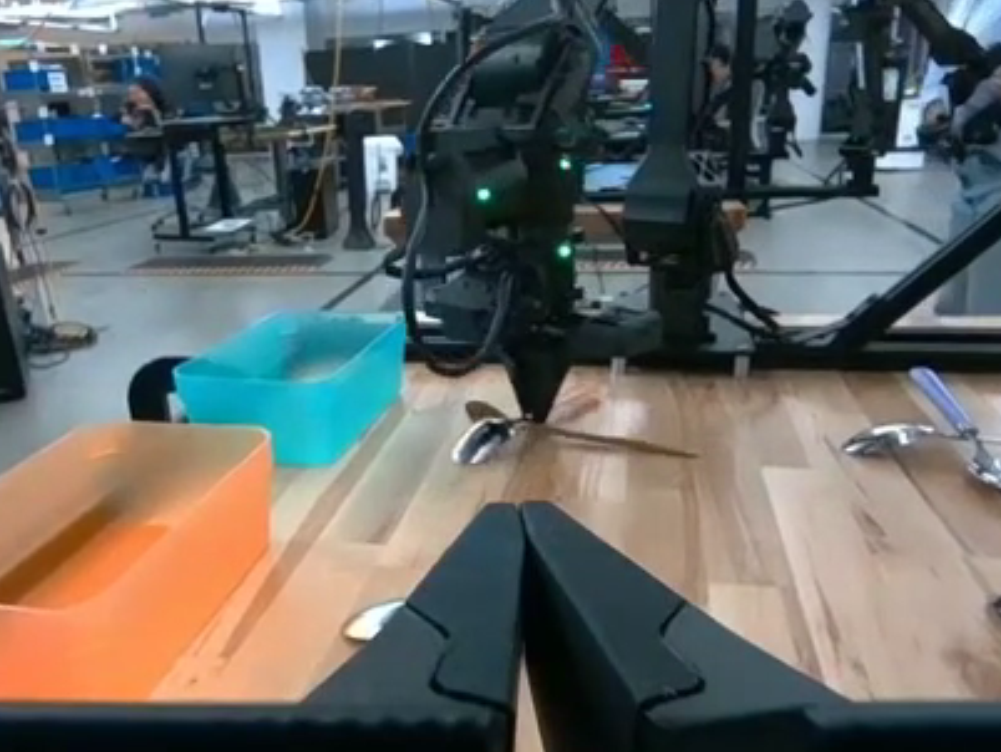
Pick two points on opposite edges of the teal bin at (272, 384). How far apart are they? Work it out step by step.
Actual span: about 18.0 cm
Edges: (178, 388), (399, 388)
Span in pixels = 399 - 178 = 221 px
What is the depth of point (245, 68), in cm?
470.7
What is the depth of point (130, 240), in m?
5.430
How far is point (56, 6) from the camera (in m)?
4.532
